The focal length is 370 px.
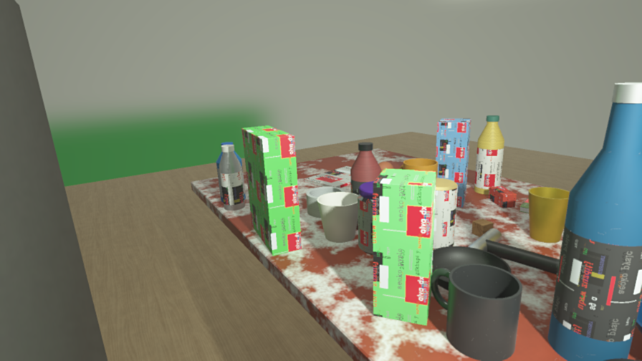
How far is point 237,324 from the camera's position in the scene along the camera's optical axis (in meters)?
1.77

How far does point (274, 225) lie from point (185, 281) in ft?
5.63

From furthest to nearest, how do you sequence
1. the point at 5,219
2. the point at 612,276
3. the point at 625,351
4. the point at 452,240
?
the point at 452,240, the point at 5,219, the point at 625,351, the point at 612,276

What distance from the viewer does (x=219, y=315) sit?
184.2cm

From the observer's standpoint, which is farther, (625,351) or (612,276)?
(625,351)

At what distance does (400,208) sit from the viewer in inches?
17.90

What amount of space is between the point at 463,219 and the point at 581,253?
433 mm

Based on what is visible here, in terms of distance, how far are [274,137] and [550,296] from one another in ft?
1.59

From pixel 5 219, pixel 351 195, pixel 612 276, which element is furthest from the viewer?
pixel 351 195

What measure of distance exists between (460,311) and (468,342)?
0.04m

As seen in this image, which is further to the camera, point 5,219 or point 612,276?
point 5,219

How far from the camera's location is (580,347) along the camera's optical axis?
0.41 metres

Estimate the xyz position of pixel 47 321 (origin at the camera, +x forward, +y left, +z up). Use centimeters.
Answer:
(53.2, 39.0, -20.2)

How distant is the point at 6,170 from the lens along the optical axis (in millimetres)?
487

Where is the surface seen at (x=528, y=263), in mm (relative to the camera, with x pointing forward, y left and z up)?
(607, -338, -135)

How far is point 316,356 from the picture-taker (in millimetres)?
1549

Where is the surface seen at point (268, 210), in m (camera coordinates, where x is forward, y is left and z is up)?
(0.670, 0.095, -0.055)

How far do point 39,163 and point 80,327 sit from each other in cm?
36.2

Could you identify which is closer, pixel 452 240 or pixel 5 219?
pixel 5 219

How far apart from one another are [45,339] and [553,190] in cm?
86.7

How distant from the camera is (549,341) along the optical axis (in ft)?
1.46

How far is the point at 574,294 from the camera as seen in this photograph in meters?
0.40

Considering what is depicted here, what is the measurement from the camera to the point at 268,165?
64.6cm
